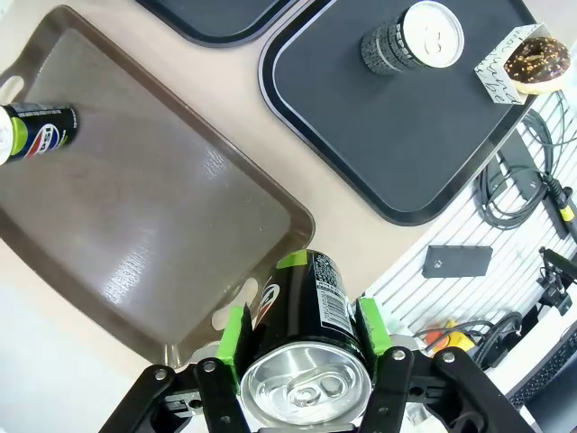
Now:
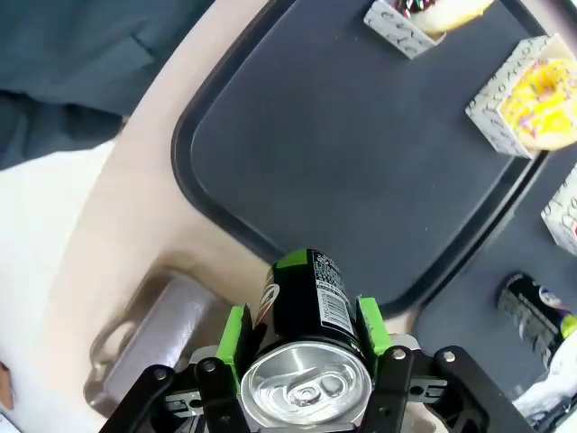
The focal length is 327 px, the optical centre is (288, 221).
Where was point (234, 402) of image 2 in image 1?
on the gripper
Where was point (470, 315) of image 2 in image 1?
[332, 66]
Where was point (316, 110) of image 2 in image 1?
out of view
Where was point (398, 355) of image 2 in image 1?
on the gripper
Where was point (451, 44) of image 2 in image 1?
out of view
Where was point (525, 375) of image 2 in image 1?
[433, 189]
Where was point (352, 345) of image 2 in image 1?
on the gripper
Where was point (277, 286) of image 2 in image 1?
on the gripper
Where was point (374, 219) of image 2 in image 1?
out of view
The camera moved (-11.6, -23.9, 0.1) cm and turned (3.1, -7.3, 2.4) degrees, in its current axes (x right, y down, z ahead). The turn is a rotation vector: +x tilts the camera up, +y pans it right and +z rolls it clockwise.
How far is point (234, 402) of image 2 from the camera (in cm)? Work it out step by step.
Same point in image 1: it moves with the camera, so can't triangulate
Depth ≈ 8.1 cm
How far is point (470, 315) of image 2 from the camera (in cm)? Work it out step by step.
Same point in image 1: (332, 66)
Lens distortion: too large to triangulate
Depth ≈ 29.8 cm
